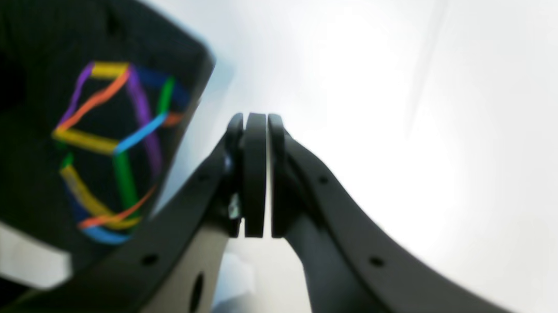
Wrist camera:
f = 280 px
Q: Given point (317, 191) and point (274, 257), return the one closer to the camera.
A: point (317, 191)
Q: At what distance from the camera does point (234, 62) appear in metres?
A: 0.225
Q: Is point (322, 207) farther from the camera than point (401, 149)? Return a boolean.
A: False
